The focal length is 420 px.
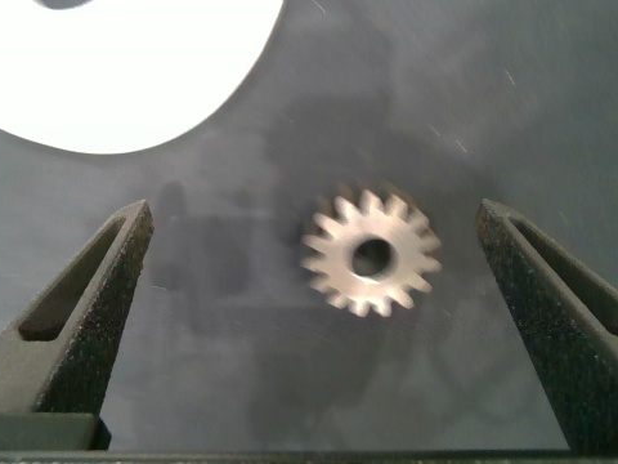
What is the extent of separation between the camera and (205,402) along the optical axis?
0.619ft

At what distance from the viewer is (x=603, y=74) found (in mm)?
141

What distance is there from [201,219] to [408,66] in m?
0.092

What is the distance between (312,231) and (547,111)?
0.089 m

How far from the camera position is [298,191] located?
0.155m

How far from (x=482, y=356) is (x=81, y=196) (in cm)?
17.4

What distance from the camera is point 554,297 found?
0.305 ft

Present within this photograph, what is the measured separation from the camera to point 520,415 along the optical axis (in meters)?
0.186

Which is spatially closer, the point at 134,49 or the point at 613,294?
the point at 613,294

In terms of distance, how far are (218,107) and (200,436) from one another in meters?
0.152

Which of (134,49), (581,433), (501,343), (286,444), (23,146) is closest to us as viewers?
(581,433)

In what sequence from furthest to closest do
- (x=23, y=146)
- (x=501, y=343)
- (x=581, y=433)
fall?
(x=501, y=343) → (x=23, y=146) → (x=581, y=433)

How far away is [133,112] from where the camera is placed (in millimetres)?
137

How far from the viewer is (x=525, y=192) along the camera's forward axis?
15.4cm

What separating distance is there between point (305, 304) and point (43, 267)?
11.2 centimetres

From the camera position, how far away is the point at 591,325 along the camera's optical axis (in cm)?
8.4

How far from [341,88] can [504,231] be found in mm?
69

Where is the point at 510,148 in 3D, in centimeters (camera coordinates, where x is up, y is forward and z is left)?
(2.8, 14.9, -6.8)

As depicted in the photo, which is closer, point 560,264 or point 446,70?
point 560,264

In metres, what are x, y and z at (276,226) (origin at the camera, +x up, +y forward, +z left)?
(0.002, 0.160, 0.013)

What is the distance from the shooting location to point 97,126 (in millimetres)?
140

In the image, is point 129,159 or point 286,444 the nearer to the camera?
point 129,159

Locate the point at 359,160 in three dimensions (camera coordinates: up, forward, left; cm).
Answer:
(2.5, 15.1, -1.8)
